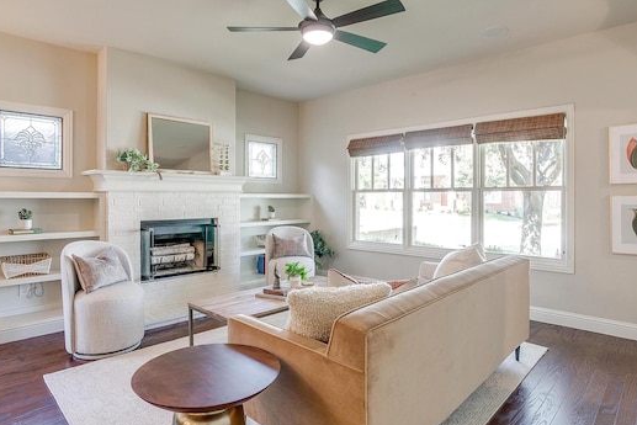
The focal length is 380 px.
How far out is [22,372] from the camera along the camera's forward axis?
9.89ft

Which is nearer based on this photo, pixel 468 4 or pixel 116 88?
pixel 468 4

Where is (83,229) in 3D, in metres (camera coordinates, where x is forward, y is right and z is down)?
(4.28, -2.64, 0.19)

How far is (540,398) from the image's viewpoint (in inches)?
101

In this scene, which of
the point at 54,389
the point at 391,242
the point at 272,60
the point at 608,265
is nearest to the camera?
the point at 54,389

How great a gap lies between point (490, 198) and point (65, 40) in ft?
16.3

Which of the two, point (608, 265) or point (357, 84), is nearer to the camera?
point (608, 265)

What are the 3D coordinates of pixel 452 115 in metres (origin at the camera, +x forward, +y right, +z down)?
(4.71, 1.68, -1.22)

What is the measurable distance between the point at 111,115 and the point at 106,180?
0.74 m

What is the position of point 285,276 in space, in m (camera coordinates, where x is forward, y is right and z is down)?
(4.58, -0.40, 0.76)

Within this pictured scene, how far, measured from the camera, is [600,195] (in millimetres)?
3741

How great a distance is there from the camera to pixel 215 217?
4.85 m

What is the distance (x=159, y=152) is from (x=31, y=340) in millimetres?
2260

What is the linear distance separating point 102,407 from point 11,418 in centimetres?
52

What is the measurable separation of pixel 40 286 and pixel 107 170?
1434mm

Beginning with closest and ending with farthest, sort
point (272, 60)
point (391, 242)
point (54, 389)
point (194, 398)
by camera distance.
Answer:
point (194, 398) → point (54, 389) → point (272, 60) → point (391, 242)

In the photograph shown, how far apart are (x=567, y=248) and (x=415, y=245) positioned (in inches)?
69.7

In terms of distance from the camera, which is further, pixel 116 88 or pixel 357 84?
pixel 357 84

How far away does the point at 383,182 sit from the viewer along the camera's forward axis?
5.57 m

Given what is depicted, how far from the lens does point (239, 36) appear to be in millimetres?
3772

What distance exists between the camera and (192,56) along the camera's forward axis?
4.29 m

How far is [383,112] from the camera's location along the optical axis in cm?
541

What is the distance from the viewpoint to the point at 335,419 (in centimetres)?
160
